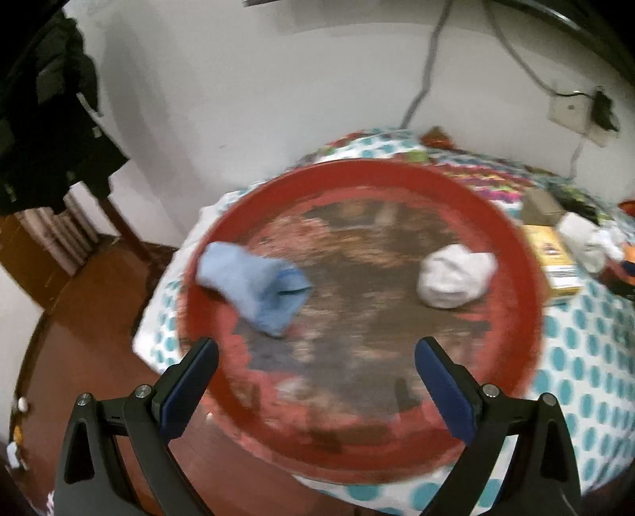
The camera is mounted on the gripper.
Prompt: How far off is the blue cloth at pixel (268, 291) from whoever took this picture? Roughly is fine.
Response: 0.20 m.

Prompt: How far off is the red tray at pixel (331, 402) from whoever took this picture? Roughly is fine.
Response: 0.16 m.

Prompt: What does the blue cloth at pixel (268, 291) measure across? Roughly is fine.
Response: 0.05 m.

